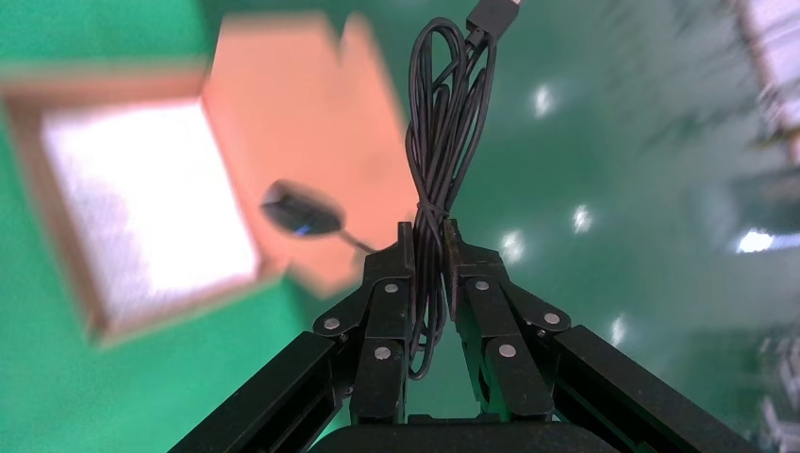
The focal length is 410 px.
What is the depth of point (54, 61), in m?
0.392
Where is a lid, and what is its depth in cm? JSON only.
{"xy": [292, 113], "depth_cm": 45.7}
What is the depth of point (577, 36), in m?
0.978
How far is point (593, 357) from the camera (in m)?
0.088
